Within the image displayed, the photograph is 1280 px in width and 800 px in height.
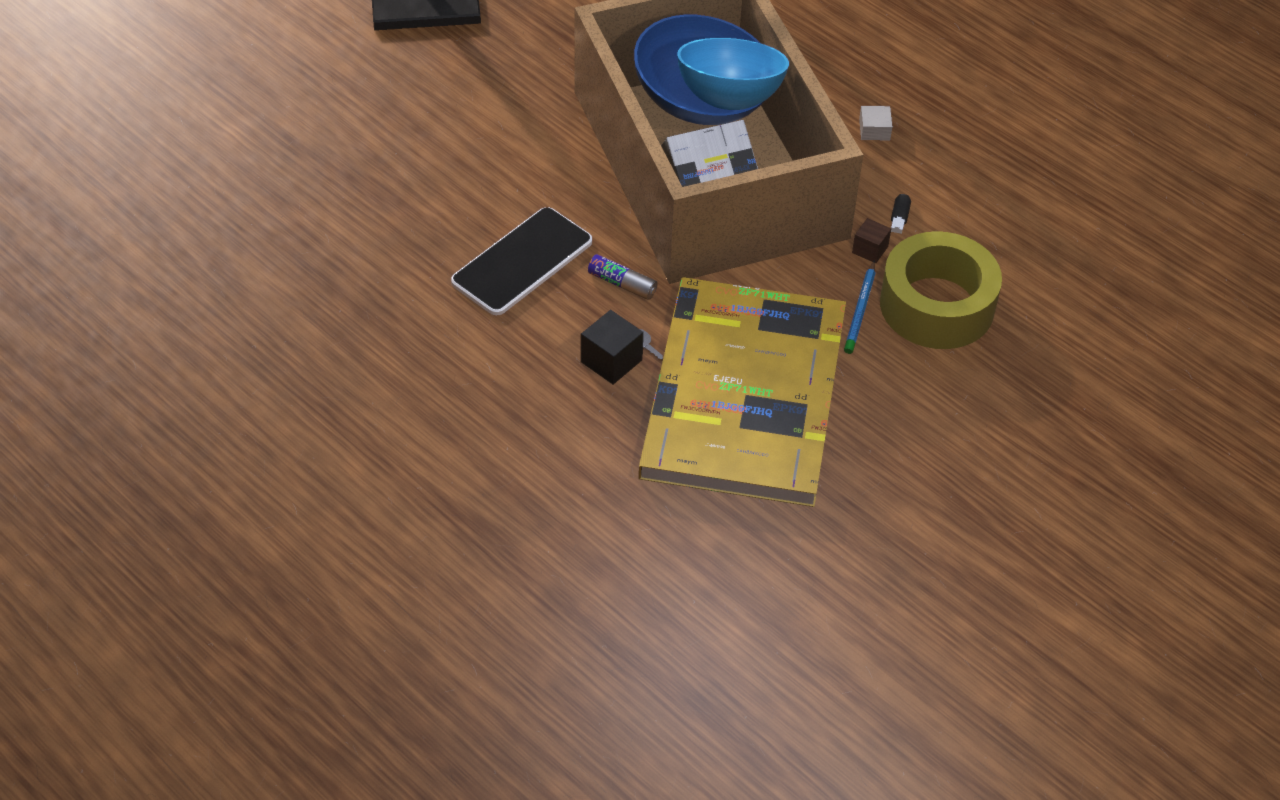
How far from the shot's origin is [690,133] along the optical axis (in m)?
2.099

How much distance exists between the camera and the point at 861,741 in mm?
1733

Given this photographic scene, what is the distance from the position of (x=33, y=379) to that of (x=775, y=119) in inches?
32.15

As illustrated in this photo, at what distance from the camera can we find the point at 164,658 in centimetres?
176.8

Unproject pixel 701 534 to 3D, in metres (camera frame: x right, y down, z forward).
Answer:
(0.056, 0.123, 1.866)

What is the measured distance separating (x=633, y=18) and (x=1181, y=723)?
3.047 feet

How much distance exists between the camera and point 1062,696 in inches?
69.54

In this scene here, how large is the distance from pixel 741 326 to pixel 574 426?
19.8 cm

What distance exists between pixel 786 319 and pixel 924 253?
6.32 inches

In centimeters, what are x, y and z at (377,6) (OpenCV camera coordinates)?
(-29.6, -44.4, 229.8)

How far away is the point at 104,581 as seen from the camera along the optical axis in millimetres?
1816

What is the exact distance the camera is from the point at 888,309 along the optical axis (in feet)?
6.635

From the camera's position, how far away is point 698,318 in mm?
2005

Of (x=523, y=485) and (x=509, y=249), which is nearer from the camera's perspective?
(x=523, y=485)

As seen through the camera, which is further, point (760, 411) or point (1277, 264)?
point (1277, 264)

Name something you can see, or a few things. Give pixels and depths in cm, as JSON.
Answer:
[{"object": "block", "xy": [875, 122], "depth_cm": 219.2}, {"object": "bowl", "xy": [731, 71], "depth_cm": 213.1}]

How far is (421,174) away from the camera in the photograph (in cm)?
215.2

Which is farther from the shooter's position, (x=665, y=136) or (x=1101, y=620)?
(x=665, y=136)
